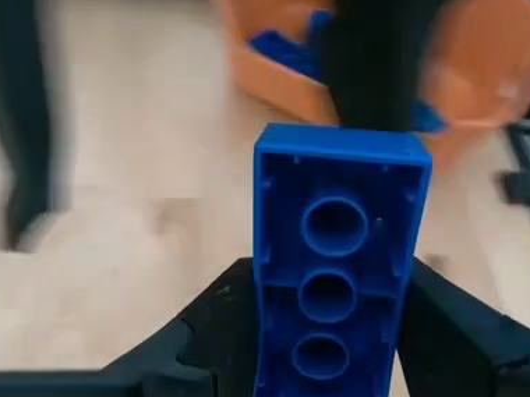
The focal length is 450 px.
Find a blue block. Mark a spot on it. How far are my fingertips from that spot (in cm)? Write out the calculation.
Where the fingertips would meet: at (321, 287), depth ≈ 11.0 cm
Blue block: at (342, 177), depth ≈ 8.2 cm
Ahead = object depth − fingertip depth = 8.2 − 11.0 = -2.8 cm
Right of the fingertips ≈ 0.1 cm
Down from the fingertips ≈ -2.5 cm
Distance = √(ahead² + right² + down²) = √((-2.8)² + 0.1² + (-2.5)²) = 3.8 cm
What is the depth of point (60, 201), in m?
0.273
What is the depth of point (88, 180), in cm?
28.2
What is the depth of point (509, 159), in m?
0.326
